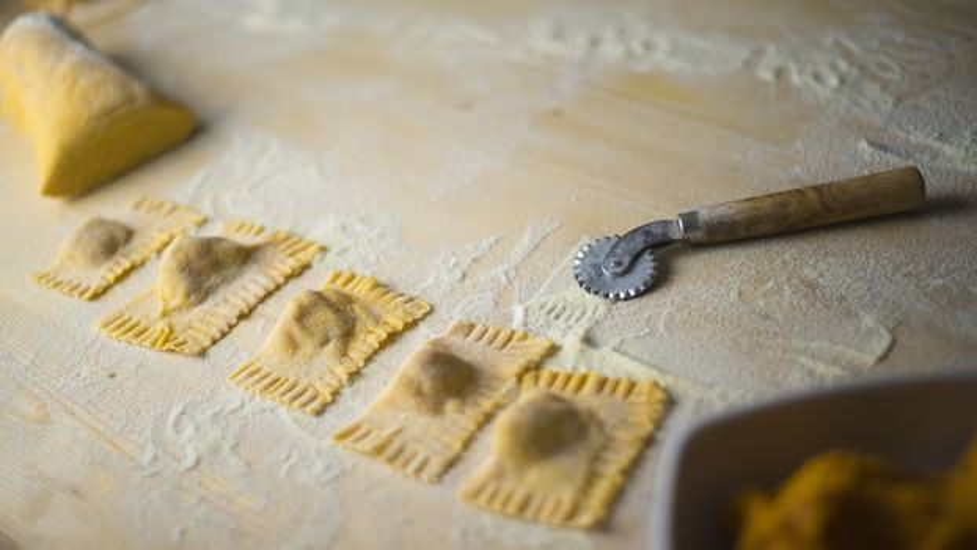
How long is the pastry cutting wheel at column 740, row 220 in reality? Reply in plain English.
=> End to end, the pastry cutting wheel at column 740, row 220 spans about 12.8 centimetres.
